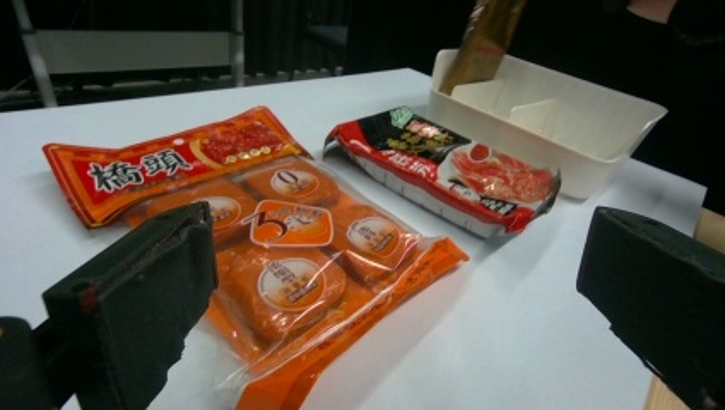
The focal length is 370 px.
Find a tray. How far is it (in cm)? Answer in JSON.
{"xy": [635, 106], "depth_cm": 42.1}
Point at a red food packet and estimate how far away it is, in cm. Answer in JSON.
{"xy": [453, 171], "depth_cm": 33.4}
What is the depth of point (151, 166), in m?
0.29
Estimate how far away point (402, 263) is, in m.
0.23
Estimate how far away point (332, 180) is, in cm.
30.2
